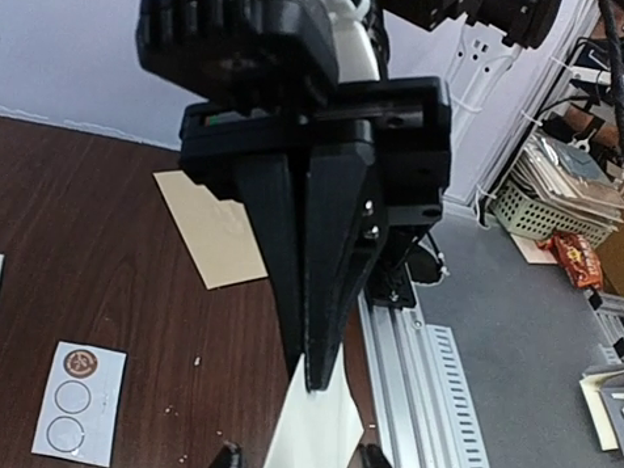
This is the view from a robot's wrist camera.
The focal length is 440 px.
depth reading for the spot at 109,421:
326 mm
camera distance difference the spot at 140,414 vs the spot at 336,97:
195 mm
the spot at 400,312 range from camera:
544 mm
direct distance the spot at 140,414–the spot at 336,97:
323 mm
